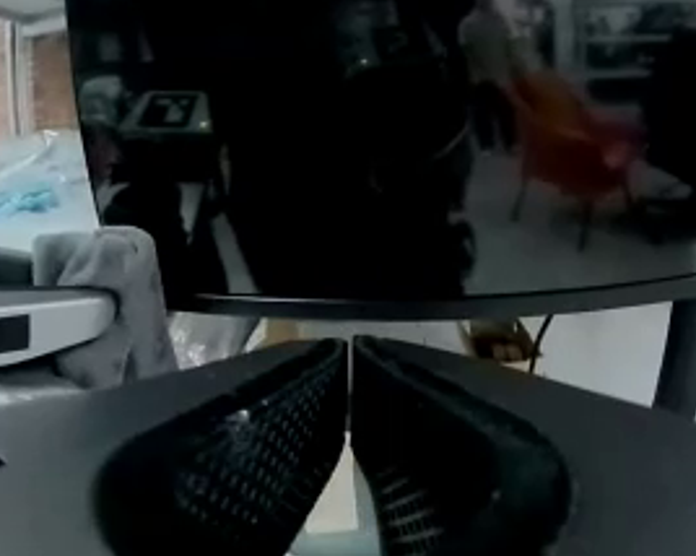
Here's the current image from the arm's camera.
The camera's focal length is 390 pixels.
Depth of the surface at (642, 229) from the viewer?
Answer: That's 18.2 centimeters.
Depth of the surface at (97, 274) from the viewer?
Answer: That's 20.2 centimeters.
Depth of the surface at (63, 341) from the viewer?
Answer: That's 18.2 centimeters.
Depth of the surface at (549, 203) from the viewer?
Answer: That's 18.5 centimeters.
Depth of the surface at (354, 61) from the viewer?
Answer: That's 16.7 centimeters.
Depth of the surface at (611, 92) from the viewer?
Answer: That's 15.3 centimeters.
